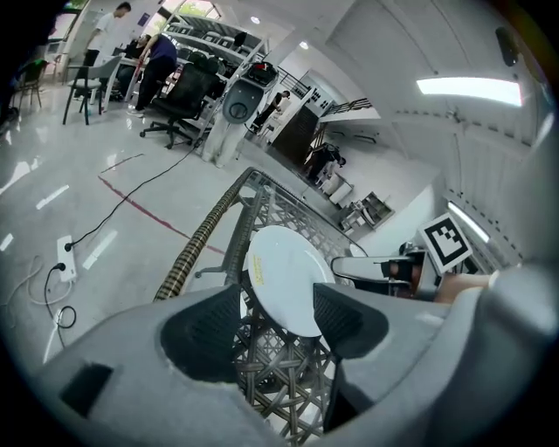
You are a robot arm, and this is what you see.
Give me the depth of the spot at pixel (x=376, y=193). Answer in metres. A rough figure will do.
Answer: It's roughly 2.92 m from the lens.
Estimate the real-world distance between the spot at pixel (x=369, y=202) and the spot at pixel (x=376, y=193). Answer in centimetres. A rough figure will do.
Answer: They're about 36 cm apart.
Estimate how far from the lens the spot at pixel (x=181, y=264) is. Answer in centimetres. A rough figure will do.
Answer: Somewhere near 10 cm.
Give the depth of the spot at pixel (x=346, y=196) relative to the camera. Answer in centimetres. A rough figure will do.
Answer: That's 374 cm.
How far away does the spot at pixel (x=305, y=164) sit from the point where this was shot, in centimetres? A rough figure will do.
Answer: About 446 cm.
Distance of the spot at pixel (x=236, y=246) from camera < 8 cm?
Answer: no
